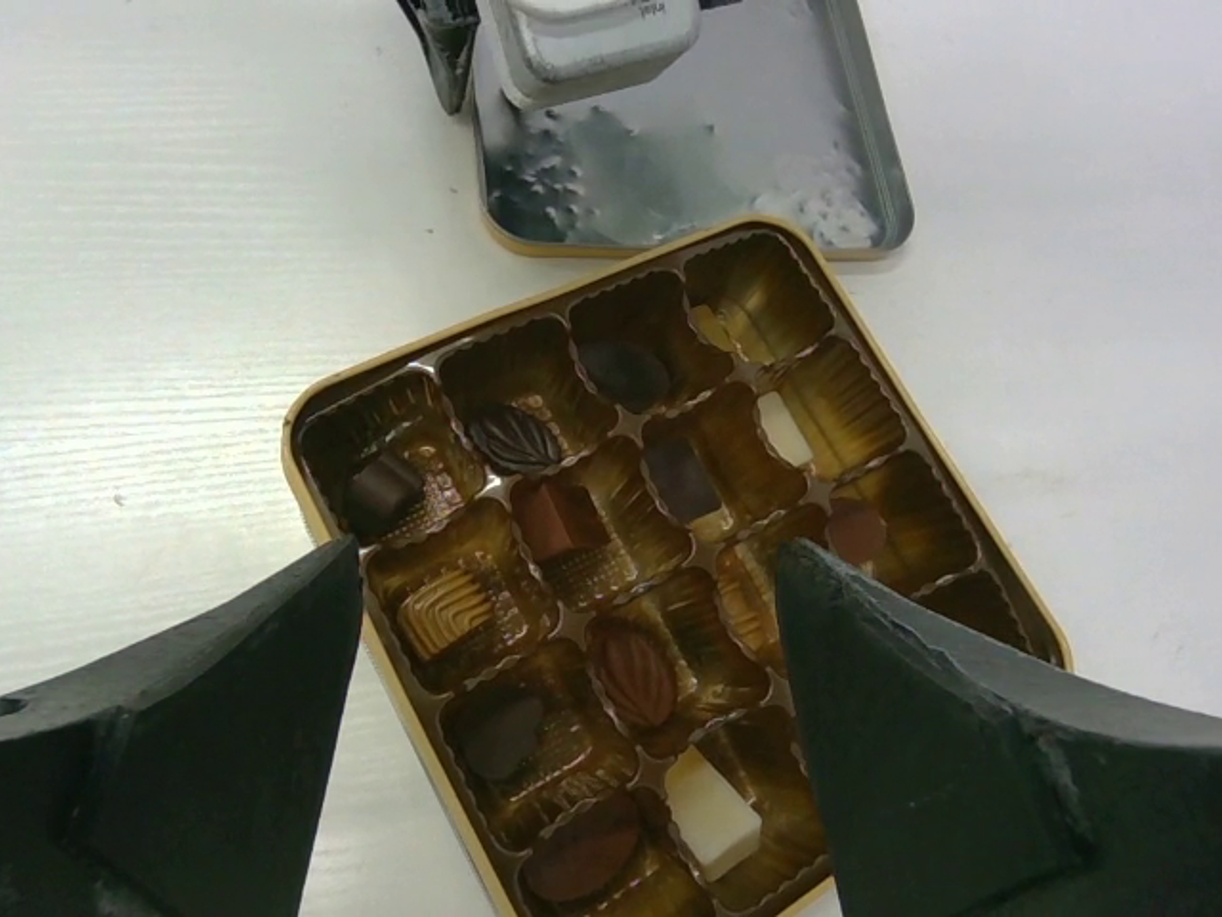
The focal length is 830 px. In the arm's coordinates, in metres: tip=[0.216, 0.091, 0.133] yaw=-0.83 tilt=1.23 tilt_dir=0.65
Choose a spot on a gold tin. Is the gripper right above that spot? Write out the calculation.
Gold tin: at (485, 619)
Going straight down, the gripper lands at: (497, 620)
Error right in the image ≈ -0.003 m
Error up in the image ≈ 0.000 m
Image right, in the arm's axes = (cos(yaw), sin(yaw)) = (cos(-0.83), sin(-0.83)) = (0.675, -0.738)
Image up, in the arm's axes = (-sin(yaw), cos(yaw)) = (0.738, 0.675)
Move = error right × image right + error up × image up = -0.003 × (0.675, -0.738) + 0.000 × (0.738, 0.675) = (-0.002, 0.002) m
Goal = tip + move = (0.216, 0.091) + (-0.002, 0.002) = (0.214, 0.093) m
Distance to move = √((-0.002)² + 0.002²) = 0.003 m
Lined up (within 0.02 m)? 0.003 < 0.02, so yes
